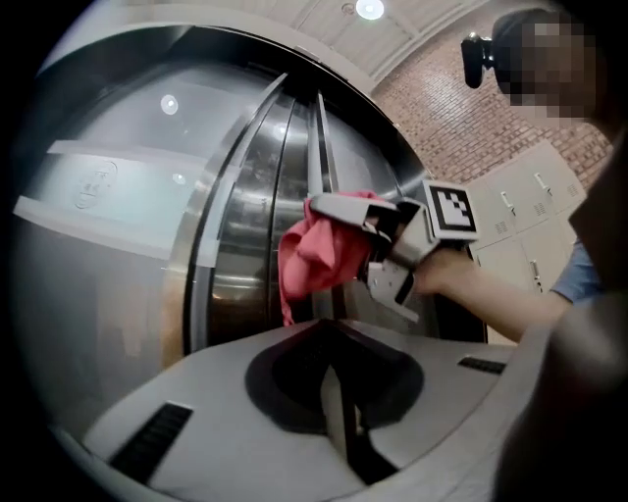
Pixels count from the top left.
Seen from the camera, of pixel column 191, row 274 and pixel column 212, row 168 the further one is pixel column 212, row 168.
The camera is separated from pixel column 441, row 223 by 0.11 meters.
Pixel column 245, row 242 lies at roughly 0.26 meters from the camera.
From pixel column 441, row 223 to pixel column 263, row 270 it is 0.26 meters.
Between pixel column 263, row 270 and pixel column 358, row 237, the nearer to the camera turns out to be pixel column 358, row 237.
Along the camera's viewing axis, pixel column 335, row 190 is 0.33 meters out.
